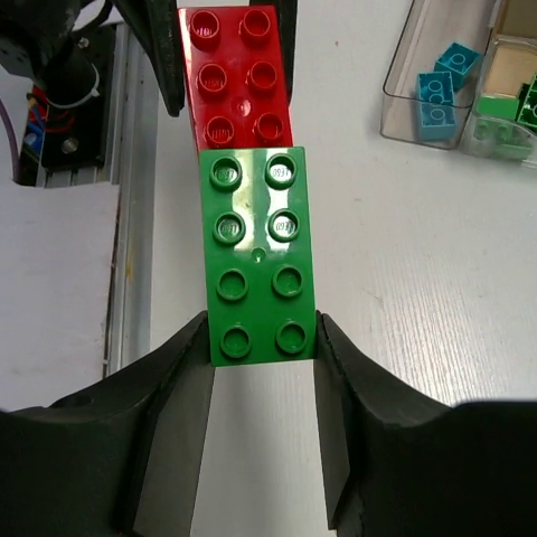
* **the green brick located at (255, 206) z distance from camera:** 0.131 meters
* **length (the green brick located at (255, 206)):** 0.063 meters
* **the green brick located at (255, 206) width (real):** 0.031 meters
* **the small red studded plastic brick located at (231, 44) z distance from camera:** 0.141 meters
